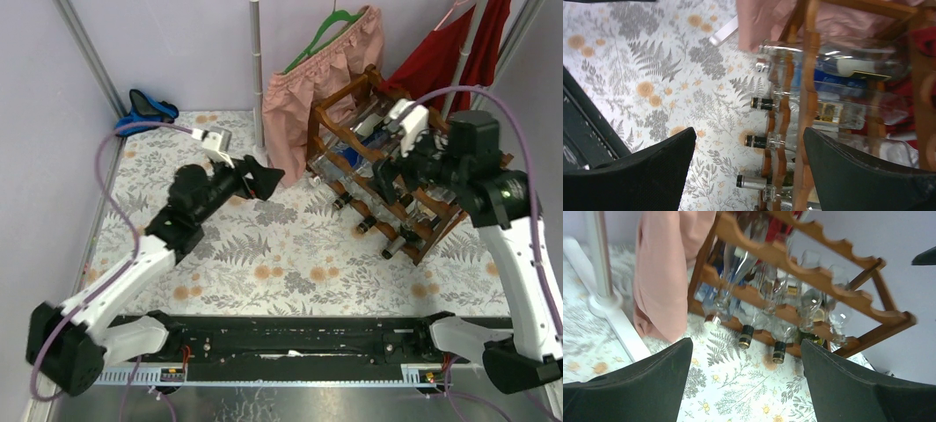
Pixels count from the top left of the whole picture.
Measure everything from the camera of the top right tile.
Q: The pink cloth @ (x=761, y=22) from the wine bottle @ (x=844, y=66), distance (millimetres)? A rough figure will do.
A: Around 205 mm, point to point.
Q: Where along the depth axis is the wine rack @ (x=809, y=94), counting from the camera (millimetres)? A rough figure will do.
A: The depth is 261 mm.
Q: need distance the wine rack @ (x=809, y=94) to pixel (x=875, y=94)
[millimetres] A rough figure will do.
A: They're about 241 mm apart.
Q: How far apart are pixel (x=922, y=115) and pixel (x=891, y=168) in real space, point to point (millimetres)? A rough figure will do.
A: Straight line: 329 mm.
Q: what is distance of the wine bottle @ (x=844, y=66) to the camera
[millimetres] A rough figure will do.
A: That's 385 mm.
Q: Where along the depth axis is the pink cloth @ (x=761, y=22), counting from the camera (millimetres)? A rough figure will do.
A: 429 mm.
